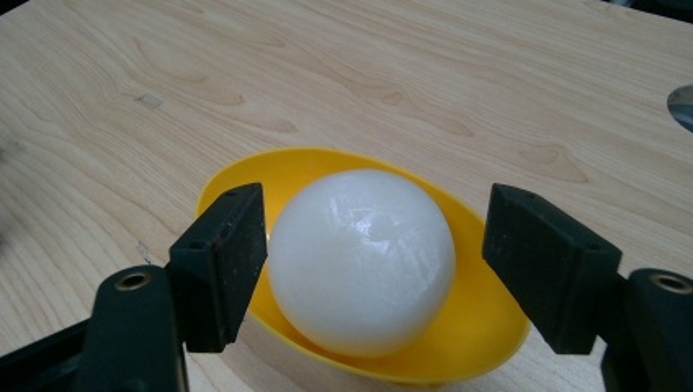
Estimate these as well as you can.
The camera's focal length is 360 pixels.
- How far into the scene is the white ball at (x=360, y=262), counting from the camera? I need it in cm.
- 11.3 cm
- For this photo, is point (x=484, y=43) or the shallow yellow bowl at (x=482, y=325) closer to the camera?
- The shallow yellow bowl at (x=482, y=325)
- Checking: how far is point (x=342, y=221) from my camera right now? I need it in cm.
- 12.1 cm
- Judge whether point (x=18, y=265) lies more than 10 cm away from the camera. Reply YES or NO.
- YES
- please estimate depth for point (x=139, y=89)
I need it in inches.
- 10.6 in
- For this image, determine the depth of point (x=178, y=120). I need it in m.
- 0.248 m
